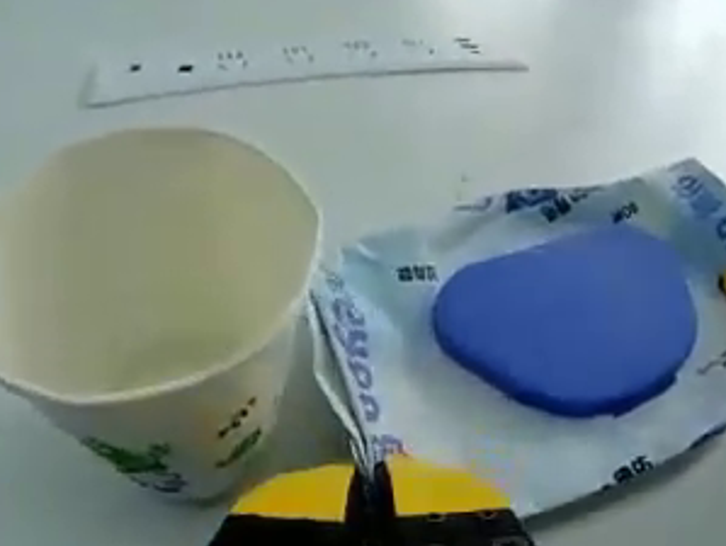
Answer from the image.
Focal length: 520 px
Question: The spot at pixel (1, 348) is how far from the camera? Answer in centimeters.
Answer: Roughly 8.0 centimeters.

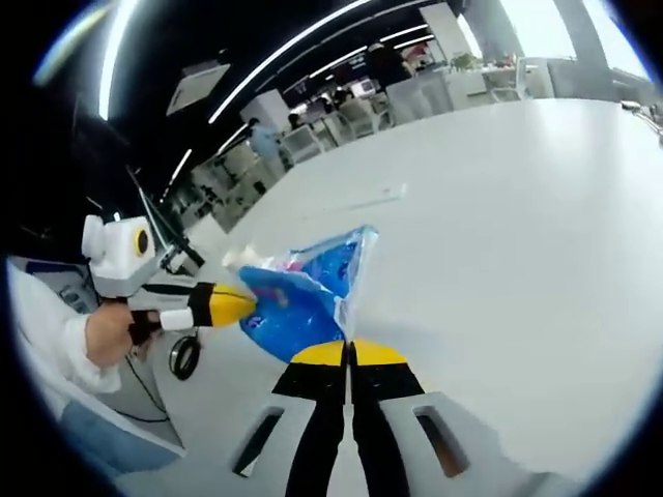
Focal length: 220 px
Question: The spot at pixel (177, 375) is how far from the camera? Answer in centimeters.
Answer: Roughly 29.4 centimeters.

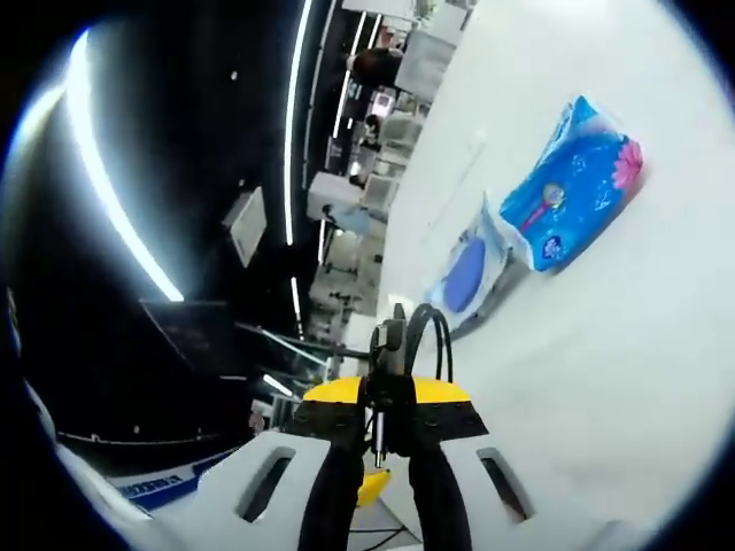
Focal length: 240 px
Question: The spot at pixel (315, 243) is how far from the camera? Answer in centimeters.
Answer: Roughly 556.9 centimeters.

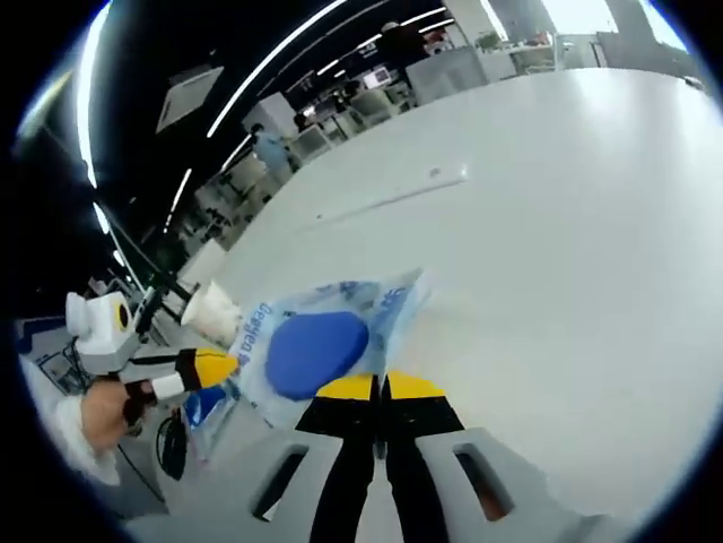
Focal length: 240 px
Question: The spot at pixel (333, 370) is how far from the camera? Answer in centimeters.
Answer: Roughly 13.8 centimeters.

